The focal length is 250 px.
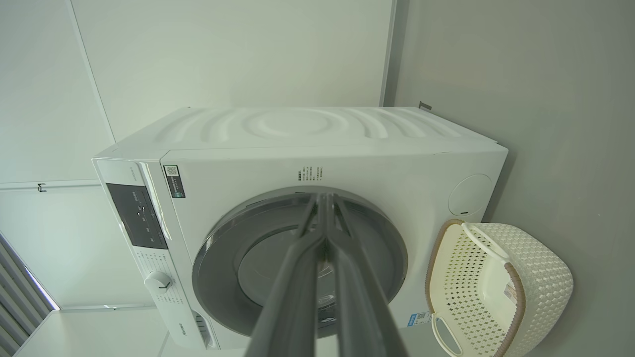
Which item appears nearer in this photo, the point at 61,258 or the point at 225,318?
the point at 225,318

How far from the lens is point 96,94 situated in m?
0.828

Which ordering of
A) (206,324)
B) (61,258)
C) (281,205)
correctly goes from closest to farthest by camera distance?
1. (281,205)
2. (206,324)
3. (61,258)

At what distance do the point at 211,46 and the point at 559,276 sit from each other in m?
1.086

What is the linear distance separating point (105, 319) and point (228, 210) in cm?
127.0

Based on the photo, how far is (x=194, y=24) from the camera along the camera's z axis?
2.620 feet

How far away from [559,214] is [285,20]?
928mm

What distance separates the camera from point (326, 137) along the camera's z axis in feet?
1.699

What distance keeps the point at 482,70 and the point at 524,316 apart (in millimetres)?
550

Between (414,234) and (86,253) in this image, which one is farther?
(86,253)

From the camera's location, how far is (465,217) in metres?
0.557

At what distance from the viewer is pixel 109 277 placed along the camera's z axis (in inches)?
44.78

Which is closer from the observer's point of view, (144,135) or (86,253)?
(144,135)

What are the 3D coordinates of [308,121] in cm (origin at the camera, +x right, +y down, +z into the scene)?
(-1.8, -14.0, 61.1)

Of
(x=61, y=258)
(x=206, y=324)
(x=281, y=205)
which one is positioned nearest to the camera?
(x=281, y=205)

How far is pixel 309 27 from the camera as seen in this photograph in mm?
868

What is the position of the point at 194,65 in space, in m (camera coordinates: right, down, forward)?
(-0.426, -0.398, 0.853)

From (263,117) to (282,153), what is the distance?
0.235 meters

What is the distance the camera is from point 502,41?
1.759 ft

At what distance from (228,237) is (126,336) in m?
1.155

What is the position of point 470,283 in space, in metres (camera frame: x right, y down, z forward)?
(0.393, 0.268, 0.611)

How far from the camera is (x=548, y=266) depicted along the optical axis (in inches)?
15.73

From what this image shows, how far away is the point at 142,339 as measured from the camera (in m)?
1.075
